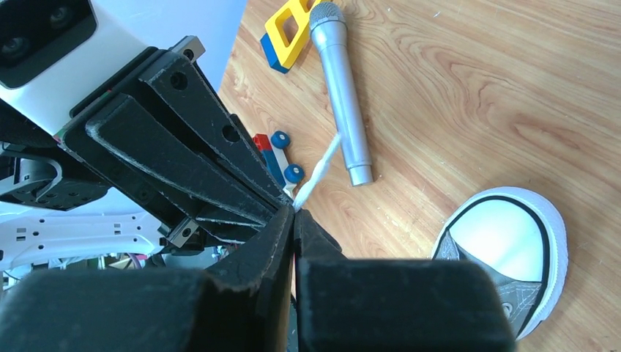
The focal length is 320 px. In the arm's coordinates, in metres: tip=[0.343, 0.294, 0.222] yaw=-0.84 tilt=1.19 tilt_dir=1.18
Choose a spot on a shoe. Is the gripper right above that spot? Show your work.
Shoe: at (503, 232)
Spot straight below the gripper: (456, 209)
Error right in the image ~ 0.038 m
Error up in the image ~ -0.017 m
Image right, in the arm's axes = (cos(yaw), sin(yaw)) = (cos(-0.84), sin(-0.84)) = (0.667, -0.745)
Image up, in the arm's axes = (-sin(yaw), cos(yaw)) = (0.745, 0.667)
Move = error right * image right + error up * image up = 0.038 * (0.667, -0.745) + (-0.017) * (0.745, 0.667) = (0.013, -0.040) m
Goal = tip + move = (0.343, 0.294) + (0.013, -0.040) = (0.356, 0.254) m
Length of the move = sqrt(0.013**2 + (-0.040)**2) = 0.042 m
Lined up (within 0.02 m)? 0.042 >= 0.02, so no
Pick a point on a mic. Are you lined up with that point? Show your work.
Mic: at (329, 28)
Spot straight below the gripper: (456, 209)
Error right in the image ~ -0.133 m
Error up in the image ~ 0.217 m
Image right, in the arm's axes = (cos(yaw), sin(yaw)) = (cos(-0.84), sin(-0.84)) = (0.667, -0.745)
Image up, in the arm's axes = (-sin(yaw), cos(yaw)) = (0.745, 0.667)
Move = error right * image right + error up * image up = -0.133 * (0.667, -0.745) + 0.217 * (0.745, 0.667) = (0.073, 0.244) m
Goal = tip + move = (0.343, 0.294) + (0.073, 0.244) = (0.416, 0.538) m
Length of the move = sqrt(0.073**2 + 0.244**2) = 0.255 m
Lined up (within 0.02 m)? 0.255 >= 0.02, so no
